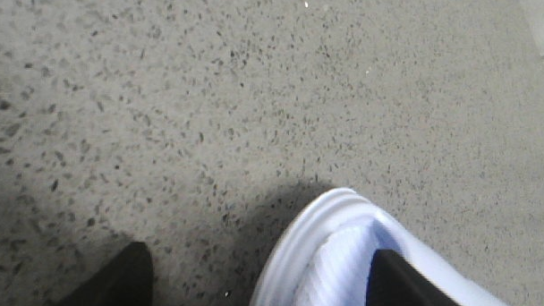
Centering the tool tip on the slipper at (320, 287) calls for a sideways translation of 2 centimeters right.
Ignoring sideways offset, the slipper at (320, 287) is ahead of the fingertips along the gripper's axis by 3 centimeters.
